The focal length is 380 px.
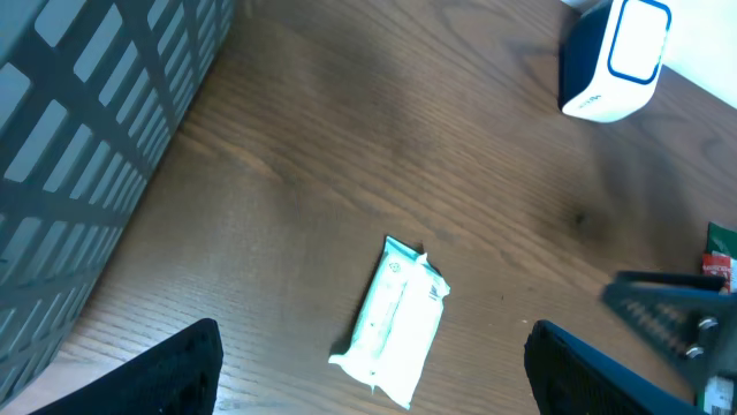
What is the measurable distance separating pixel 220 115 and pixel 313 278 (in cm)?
16.7

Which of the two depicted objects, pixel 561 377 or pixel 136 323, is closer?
pixel 561 377

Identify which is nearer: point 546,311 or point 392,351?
point 392,351

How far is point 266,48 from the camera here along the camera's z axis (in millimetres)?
351

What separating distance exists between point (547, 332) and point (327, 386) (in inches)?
11.37

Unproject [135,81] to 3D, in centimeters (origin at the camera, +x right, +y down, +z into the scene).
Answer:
(-9.9, -5.4, 15.6)

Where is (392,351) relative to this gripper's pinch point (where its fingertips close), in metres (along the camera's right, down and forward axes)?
(0.019, 0.091, 0.232)

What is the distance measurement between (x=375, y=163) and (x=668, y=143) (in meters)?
0.434

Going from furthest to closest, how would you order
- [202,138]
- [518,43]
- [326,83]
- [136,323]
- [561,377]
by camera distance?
1. [518,43]
2. [326,83]
3. [202,138]
4. [136,323]
5. [561,377]

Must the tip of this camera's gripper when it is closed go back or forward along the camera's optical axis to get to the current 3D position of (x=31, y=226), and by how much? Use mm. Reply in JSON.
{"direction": "forward", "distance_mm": 32}

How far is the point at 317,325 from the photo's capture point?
335 millimetres

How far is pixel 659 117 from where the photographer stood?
0.514 meters

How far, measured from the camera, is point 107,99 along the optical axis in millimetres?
140

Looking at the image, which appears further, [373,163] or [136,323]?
[373,163]

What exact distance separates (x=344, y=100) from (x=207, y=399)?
319 mm

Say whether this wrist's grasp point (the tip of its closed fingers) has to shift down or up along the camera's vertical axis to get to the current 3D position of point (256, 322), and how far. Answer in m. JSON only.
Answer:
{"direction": "down", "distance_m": 0.064}

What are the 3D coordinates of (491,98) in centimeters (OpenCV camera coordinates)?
(13.7, -12.5, 42.7)

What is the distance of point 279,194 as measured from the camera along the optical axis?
0.339 metres

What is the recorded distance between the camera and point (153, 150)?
236mm

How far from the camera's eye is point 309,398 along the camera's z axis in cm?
32.6

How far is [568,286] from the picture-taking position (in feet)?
1.405

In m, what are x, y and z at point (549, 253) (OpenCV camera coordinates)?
(0.204, 0.051, 0.426)

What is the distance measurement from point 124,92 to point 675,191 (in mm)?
626

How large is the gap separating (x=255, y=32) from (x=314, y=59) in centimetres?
6.0

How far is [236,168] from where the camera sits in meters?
0.330

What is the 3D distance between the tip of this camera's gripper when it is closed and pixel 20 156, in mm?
112

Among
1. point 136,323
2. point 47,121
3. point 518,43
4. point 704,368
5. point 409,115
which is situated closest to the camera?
point 47,121
